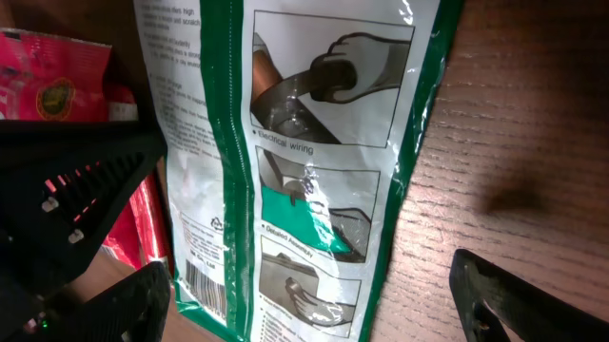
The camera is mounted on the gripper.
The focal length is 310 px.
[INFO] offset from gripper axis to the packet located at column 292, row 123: Left by 0.4 centimetres, up by 3.8 centimetres.
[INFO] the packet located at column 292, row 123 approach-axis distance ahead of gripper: 4.4 centimetres.
